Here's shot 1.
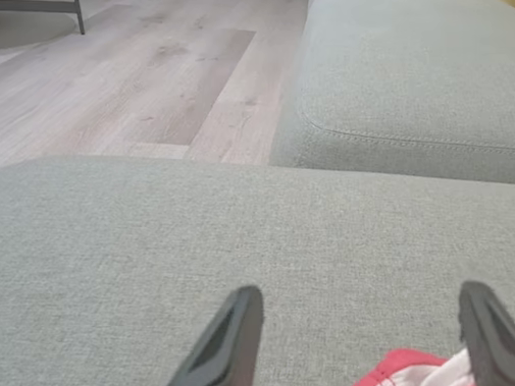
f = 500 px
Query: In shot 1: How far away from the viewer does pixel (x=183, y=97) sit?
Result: 1.62 metres
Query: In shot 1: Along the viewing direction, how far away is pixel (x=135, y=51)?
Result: 2.03 metres
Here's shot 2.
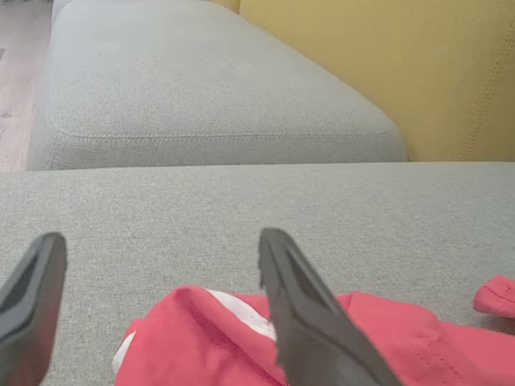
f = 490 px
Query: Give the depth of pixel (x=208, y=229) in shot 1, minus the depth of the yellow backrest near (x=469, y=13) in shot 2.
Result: -0.43 metres
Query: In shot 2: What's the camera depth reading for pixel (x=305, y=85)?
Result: 0.84 metres
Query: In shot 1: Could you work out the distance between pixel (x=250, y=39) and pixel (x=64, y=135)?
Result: 1.12 metres
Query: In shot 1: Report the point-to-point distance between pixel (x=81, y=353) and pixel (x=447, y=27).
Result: 0.87 metres
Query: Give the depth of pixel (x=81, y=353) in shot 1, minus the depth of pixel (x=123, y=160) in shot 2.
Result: -0.40 metres
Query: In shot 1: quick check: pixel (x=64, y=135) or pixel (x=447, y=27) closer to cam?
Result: pixel (x=447, y=27)
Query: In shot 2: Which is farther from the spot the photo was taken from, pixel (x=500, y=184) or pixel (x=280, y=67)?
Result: pixel (x=280, y=67)
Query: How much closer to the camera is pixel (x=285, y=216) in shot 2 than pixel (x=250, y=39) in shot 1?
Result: 1.84 metres
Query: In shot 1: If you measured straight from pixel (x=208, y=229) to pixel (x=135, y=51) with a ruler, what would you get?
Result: 1.84 metres
